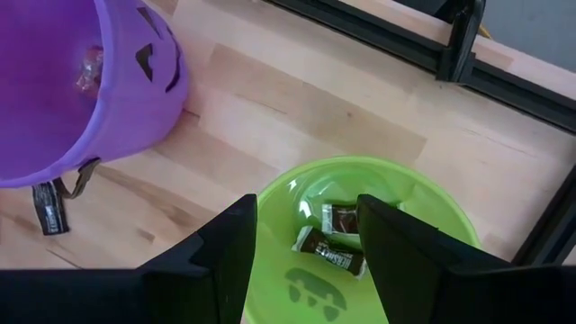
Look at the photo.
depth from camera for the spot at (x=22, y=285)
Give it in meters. 0.033
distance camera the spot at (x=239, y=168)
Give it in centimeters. 30.1
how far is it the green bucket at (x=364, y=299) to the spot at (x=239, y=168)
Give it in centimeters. 16.8
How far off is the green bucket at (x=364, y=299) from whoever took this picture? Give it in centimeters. 25.4
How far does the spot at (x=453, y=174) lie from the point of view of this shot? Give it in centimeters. 26.6
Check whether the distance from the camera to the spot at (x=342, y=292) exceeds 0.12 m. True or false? true
